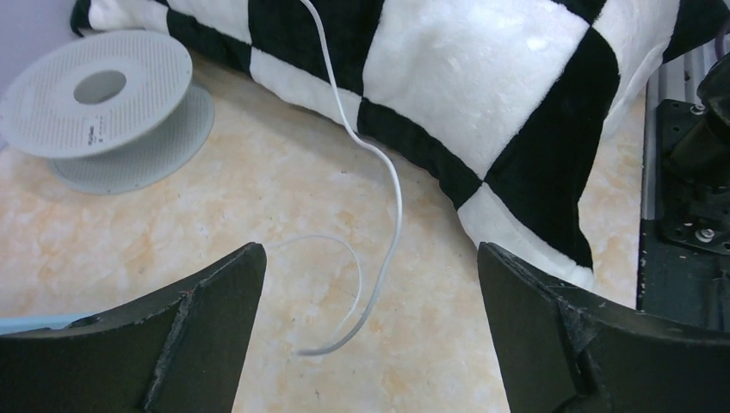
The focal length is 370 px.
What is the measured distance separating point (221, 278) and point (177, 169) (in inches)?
14.39

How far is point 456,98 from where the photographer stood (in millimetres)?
288

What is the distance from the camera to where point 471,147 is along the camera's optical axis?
296 millimetres

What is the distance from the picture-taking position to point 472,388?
0.972 feet

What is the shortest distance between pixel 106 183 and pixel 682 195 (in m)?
0.61

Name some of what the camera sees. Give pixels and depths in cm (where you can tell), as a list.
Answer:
- thin white cable (397,190)
- checked pillow (482,77): 27.3 cm
- white spool (103,107): 38.3 cm

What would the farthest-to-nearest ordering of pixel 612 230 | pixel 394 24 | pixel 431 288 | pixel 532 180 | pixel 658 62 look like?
1. pixel 658 62
2. pixel 612 230
3. pixel 431 288
4. pixel 394 24
5. pixel 532 180

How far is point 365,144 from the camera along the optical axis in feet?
1.38

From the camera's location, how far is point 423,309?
1.085 ft

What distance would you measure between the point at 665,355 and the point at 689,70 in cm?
58.6

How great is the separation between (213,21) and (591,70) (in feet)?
1.26

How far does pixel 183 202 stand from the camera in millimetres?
398

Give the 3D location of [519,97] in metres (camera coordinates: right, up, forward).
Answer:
(0.107, 0.078, 0.266)

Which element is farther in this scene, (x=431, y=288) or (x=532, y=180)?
(x=431, y=288)

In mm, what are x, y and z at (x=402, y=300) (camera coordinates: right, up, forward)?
(28, -85, 335)

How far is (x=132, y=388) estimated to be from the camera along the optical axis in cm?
6.7

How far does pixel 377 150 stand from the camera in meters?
0.42

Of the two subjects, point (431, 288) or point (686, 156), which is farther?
point (686, 156)
